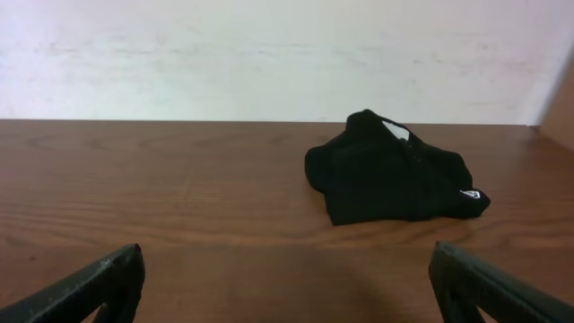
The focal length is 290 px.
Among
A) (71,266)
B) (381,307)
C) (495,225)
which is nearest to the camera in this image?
(381,307)

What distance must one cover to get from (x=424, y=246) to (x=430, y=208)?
2.02 inches

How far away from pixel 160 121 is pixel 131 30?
178 millimetres

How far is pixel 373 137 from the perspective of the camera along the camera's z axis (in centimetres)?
44.7

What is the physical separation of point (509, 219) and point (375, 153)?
184 millimetres

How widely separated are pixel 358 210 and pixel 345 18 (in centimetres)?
35.9

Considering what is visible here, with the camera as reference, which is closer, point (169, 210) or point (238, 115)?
point (169, 210)

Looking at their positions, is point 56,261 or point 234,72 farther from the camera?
point 234,72

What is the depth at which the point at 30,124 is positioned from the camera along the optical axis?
23.62 inches

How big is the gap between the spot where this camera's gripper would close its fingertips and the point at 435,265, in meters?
0.048

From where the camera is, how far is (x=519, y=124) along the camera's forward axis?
62.4cm

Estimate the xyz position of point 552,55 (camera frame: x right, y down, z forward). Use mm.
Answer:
(514, -202, 555)

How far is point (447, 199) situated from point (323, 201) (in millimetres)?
152

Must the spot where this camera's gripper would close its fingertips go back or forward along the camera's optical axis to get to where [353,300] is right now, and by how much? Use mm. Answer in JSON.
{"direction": "forward", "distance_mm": 173}

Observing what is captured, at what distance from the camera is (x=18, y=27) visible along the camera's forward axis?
1.742 feet

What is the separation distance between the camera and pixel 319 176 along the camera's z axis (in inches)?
16.14

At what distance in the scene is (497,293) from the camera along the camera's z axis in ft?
0.213

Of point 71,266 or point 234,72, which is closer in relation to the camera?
point 71,266

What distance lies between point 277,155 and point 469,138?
38.4 cm

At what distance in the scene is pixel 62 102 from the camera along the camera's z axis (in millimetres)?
604

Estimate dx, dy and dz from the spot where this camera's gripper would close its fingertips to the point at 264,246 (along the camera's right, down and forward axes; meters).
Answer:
(-0.022, 0.060, 0.228)

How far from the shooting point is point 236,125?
0.603 meters

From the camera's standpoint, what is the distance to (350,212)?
356 millimetres

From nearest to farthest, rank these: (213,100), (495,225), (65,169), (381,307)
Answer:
(381,307) < (495,225) < (65,169) < (213,100)

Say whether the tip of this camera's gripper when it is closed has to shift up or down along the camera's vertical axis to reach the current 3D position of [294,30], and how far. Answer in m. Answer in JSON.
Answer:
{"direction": "up", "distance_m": 0.273}

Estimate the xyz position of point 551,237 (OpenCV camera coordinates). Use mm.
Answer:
(314, 90, 339)

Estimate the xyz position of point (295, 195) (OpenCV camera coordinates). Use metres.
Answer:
(0.015, 0.048, 0.403)
